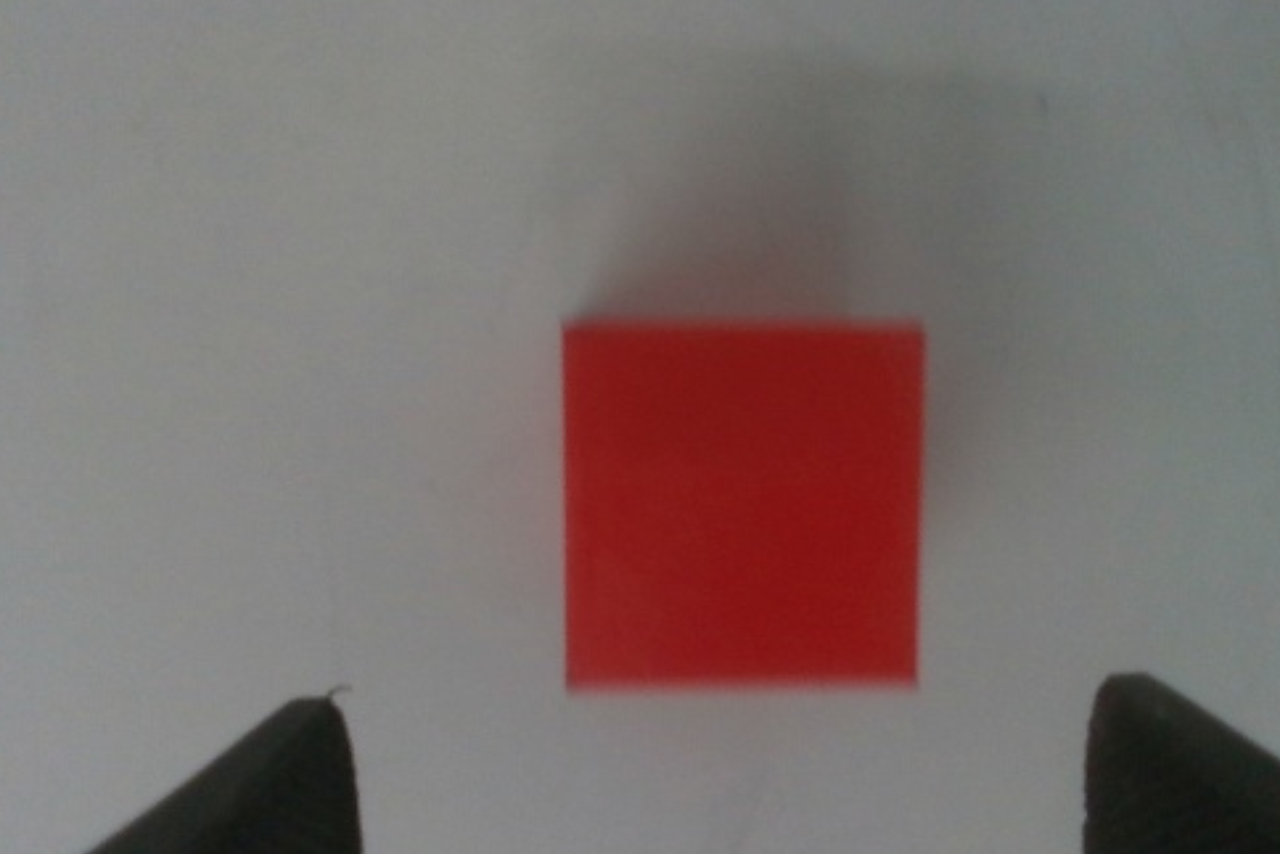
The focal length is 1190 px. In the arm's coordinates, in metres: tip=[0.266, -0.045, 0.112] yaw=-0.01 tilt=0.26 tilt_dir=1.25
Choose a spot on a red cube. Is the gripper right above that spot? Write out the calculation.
Red cube: at (744, 503)
Where the gripper would land: (693, 639)
Gap right in the image ~ 0.008 m
Gap up in the image ~ 0.018 m
Image right, in the arm's axes = (cos(yaw), sin(yaw)) = (cos(-0.01), sin(-0.01)) = (1.000, -0.010)
Image up, in the arm's axes = (-sin(yaw), cos(yaw)) = (0.010, 1.000)
Move = gap right * image right + gap up * image up = 0.008 * (1.000, -0.010) + 0.018 * (0.010, 1.000) = (0.008, 0.018) m
Goal = tip + move = (0.266, -0.045) + (0.008, 0.018) = (0.274, -0.027) m
Length of the move = sqrt(0.008**2 + 0.018**2) = 0.01970 m
Lined up (within 0.02 m)? 0.01970 < 0.02, so yes
